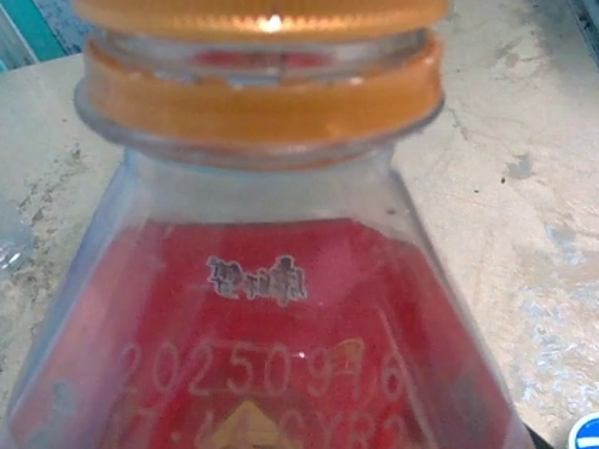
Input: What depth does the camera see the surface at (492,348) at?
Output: 258 mm
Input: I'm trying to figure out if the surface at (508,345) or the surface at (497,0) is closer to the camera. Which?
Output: the surface at (508,345)
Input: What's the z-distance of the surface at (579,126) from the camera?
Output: 342 mm
